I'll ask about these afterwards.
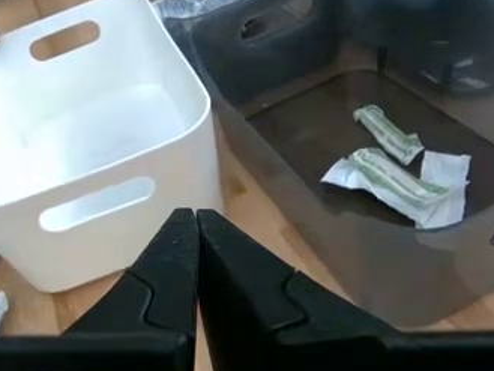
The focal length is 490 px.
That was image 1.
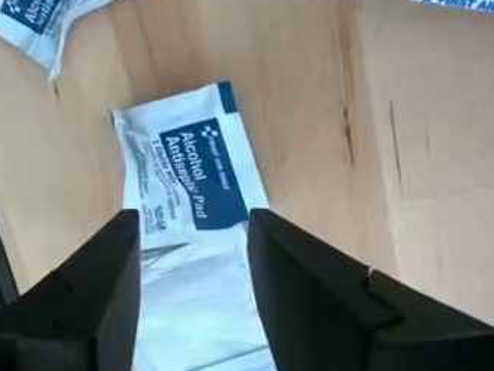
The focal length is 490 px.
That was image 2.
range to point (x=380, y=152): 15 cm
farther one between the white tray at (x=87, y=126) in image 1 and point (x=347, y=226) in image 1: the white tray at (x=87, y=126) in image 1
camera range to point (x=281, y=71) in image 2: 15 cm
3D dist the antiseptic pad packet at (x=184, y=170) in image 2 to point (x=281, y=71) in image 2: 4 cm
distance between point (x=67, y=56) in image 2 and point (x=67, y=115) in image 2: 2 cm
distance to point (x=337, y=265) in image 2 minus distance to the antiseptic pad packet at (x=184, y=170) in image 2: -7 cm
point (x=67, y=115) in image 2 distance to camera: 16 cm
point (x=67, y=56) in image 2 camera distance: 15 cm
